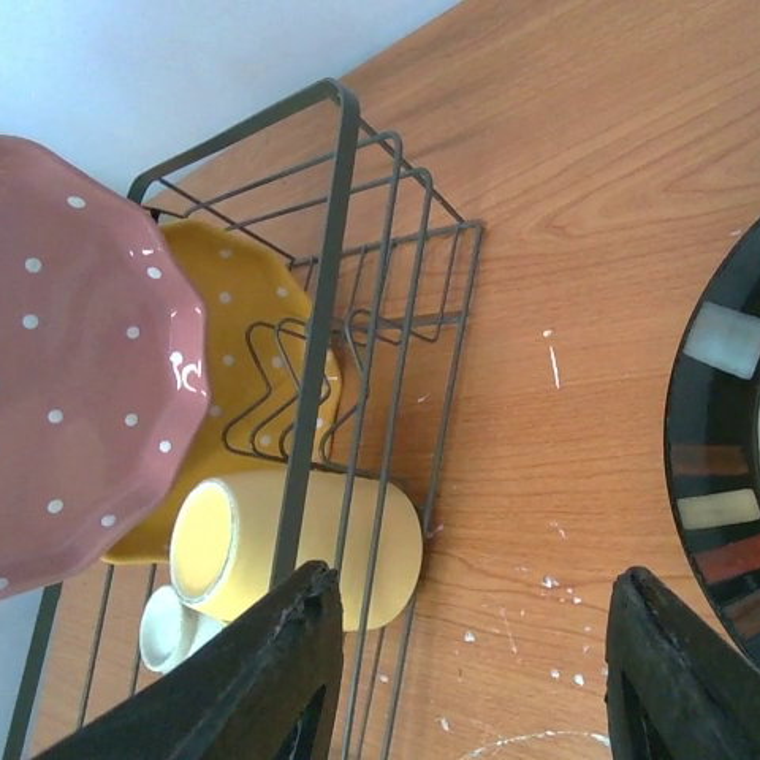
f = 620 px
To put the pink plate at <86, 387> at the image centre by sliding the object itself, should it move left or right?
Right.
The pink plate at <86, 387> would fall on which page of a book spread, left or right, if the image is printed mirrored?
Right.
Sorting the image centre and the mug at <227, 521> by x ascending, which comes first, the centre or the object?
The object.
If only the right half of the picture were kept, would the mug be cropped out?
Yes.
